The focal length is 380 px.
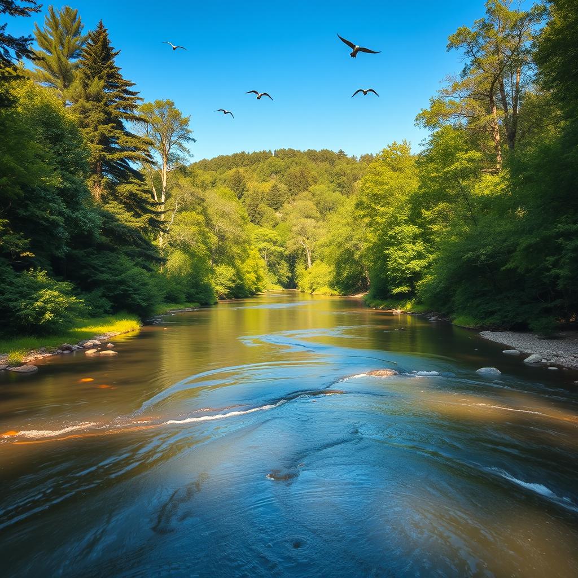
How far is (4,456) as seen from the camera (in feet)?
20.3

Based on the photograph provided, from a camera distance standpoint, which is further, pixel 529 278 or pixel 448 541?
pixel 529 278

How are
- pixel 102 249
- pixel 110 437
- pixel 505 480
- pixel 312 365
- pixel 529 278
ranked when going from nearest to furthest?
pixel 505 480, pixel 110 437, pixel 312 365, pixel 529 278, pixel 102 249

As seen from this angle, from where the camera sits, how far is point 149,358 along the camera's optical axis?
47.5 ft

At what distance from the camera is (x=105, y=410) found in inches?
333

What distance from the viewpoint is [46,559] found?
3900mm

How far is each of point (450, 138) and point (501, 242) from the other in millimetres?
14846

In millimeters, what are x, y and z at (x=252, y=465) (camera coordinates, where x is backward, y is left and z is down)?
(-5863, 564, 2698)

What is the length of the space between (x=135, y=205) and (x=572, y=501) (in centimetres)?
3237

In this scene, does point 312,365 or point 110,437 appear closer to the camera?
point 110,437

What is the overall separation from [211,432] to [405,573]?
14.5 feet

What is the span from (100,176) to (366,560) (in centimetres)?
3186

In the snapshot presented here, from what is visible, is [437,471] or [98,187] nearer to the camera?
[437,471]

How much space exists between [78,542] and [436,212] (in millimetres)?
32300

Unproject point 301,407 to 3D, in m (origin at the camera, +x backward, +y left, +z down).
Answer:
(-8.68, -0.27, 2.68)

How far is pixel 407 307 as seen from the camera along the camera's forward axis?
119ft

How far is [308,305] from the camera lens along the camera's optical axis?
149 ft

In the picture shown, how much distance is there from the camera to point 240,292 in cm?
6350

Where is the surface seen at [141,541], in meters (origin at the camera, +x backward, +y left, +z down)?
(-4.16, 1.60, 2.73)

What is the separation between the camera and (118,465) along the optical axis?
19.3ft

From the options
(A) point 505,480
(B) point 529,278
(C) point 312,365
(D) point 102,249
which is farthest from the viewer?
(D) point 102,249

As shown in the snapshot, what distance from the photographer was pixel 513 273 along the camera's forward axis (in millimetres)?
20750

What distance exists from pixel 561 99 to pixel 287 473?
15741mm
